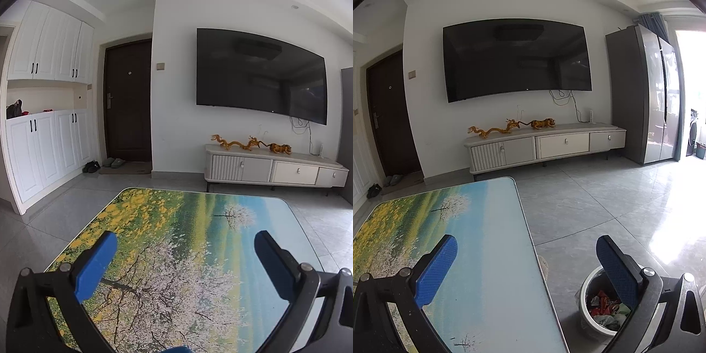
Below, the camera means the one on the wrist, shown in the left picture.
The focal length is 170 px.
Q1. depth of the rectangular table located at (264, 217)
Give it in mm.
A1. 416

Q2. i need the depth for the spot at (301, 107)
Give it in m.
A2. 1.330

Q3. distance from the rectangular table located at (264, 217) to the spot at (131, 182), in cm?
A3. 162.8

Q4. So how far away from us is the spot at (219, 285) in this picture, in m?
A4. 0.237

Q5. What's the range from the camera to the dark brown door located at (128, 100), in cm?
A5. 226.7

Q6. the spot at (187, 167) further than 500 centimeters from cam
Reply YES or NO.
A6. NO

